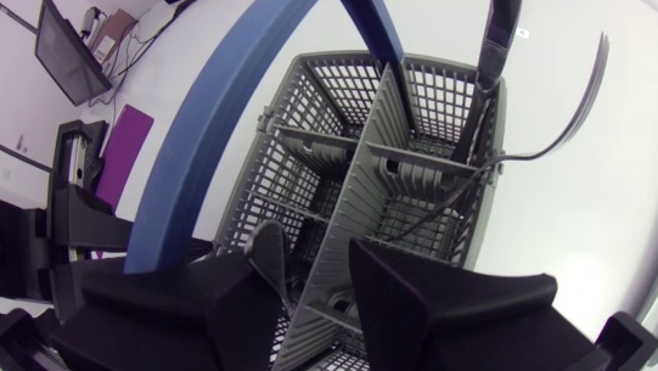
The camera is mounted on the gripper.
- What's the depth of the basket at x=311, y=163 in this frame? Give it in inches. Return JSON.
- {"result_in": 8.4}
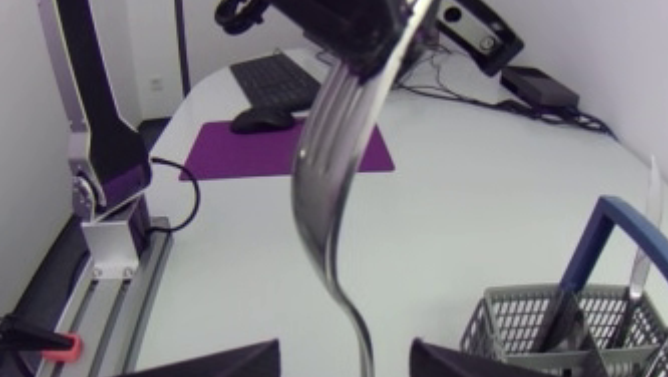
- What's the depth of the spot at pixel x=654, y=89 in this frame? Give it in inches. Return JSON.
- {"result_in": 30.1}
